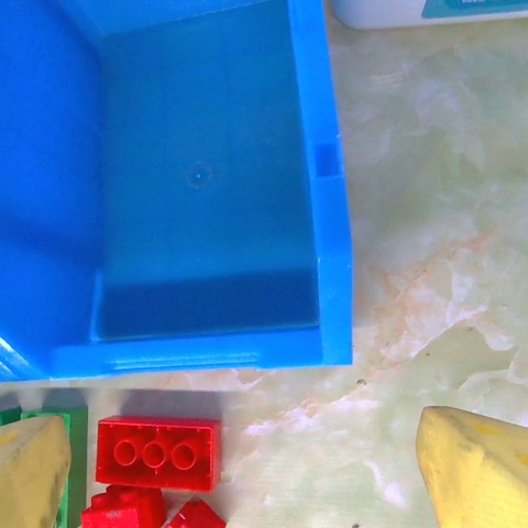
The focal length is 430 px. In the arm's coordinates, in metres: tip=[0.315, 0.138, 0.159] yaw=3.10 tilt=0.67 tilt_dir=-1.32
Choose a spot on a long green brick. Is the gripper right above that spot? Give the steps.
Long green brick: pixel (73, 503)
Where the gripper would land: (299, 383)
Error right in the picture: about -0.125 m
Error up in the picture: about -0.063 m
Picture right, in the arm's axes = (cos(yaw), sin(yaw)) = (cos(3.10), sin(3.10)) = (-0.999, 0.042)
Picture up, in the arm's axes = (-sin(yaw), cos(yaw)) = (-0.042, -0.999)
Move = error right * picture right + error up * picture up = -0.125 * (-0.999, 0.042) + (-0.063) * (-0.042, -0.999) = (0.128, 0.058) m
Goal = tip + move = (0.315, 0.138) + (0.128, 0.058) = (0.443, 0.196) m
Distance to move = sqrt(0.128^2 + 0.058^2) = 0.141 m
Lined up (within 0.02 m)? 0.141 >= 0.02, so no
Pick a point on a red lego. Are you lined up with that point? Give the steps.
Red lego: pixel (141, 451)
Where the gripper would land: (299, 383)
Error right in the picture: about -0.083 m
Error up in the picture: about -0.033 m
Picture right, in the arm's axes = (cos(yaw), sin(yaw)) = (cos(3.10), sin(3.10)) = (-0.999, 0.042)
Picture up, in the arm's axes = (-sin(yaw), cos(yaw)) = (-0.042, -0.999)
Move = error right * picture right + error up * picture up = -0.083 * (-0.999, 0.042) + (-0.033) * (-0.042, -0.999) = (0.084, 0.029) m
Goal = tip + move = (0.315, 0.138) + (0.084, 0.029) = (0.399, 0.167) m
Distance to move = sqrt(0.084^2 + 0.029^2) = 0.089 m
Lined up (within 0.02 m)? 0.089 >= 0.02, so no
